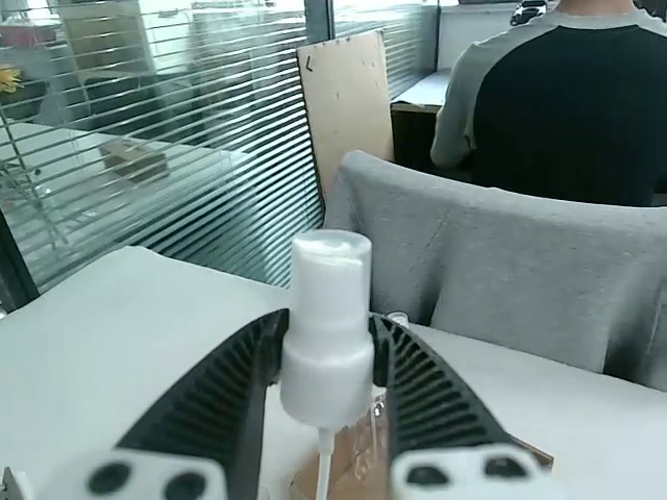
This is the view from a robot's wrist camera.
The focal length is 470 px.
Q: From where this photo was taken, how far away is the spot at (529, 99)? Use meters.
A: Approximately 0.689m.
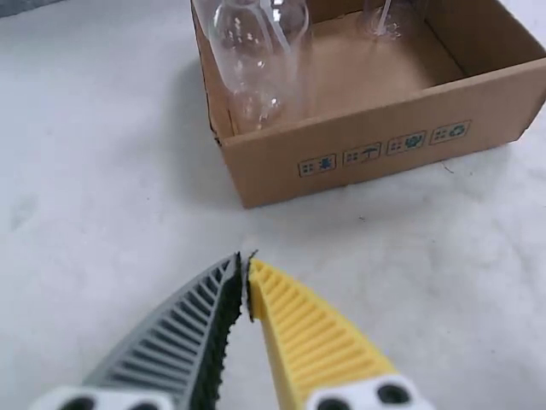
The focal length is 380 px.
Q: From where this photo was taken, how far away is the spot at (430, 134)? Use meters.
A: Approximately 0.202m.
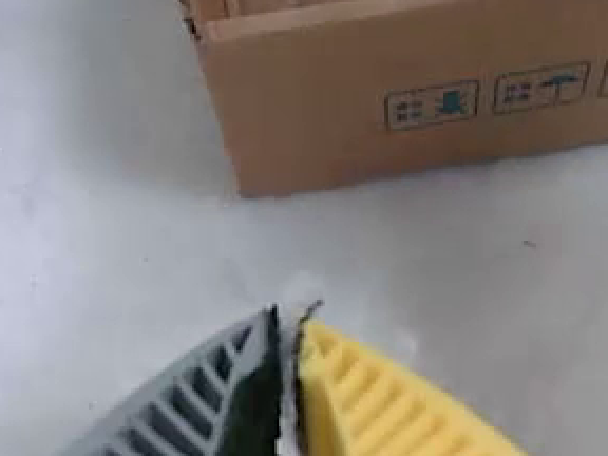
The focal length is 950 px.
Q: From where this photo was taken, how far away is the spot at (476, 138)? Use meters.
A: Approximately 0.204m.
